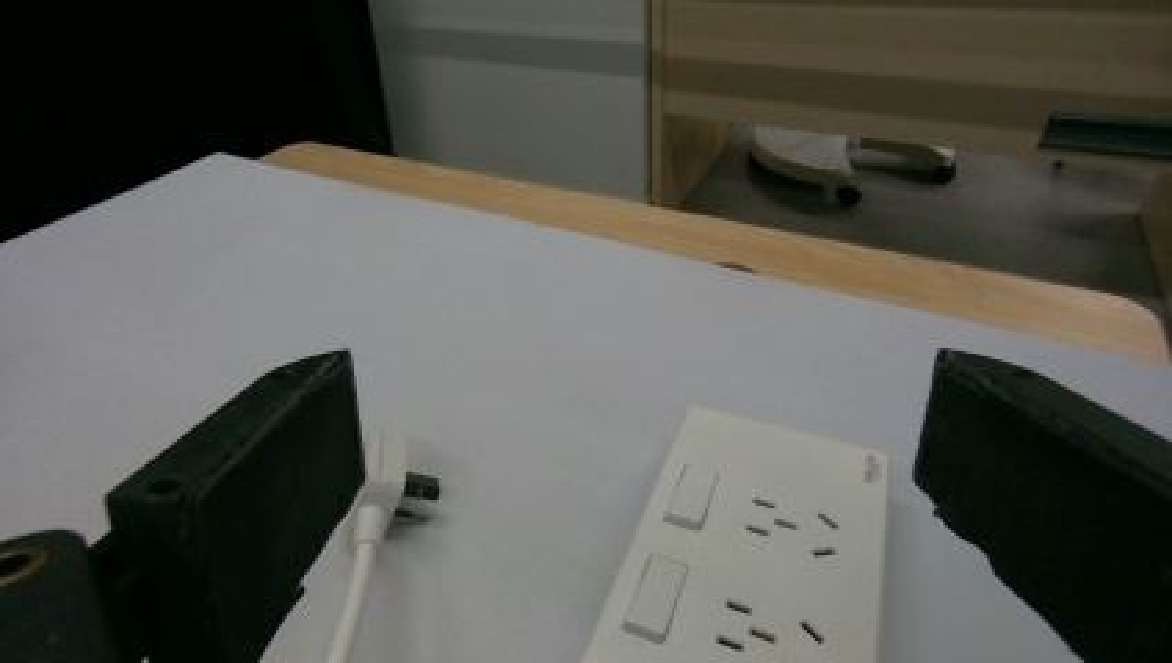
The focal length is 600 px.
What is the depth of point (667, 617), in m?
0.196
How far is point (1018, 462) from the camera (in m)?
0.074
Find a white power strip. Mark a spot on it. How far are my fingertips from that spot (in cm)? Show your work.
Where the fingertips would meet: at (632, 366), depth ≈ 11.2 cm
White power strip: at (750, 573), depth ≈ 20.7 cm
Ahead = object depth - fingertip depth = 20.7 - 11.2 = 9.5 cm
Right of the fingertips ≈ 4.8 cm
Down from the fingertips ≈ 7.7 cm
Total distance = √(ahead² + right² + down²) = √(9.5² + 4.8² + 7.7²) = 13.1 cm
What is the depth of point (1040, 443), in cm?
7.1
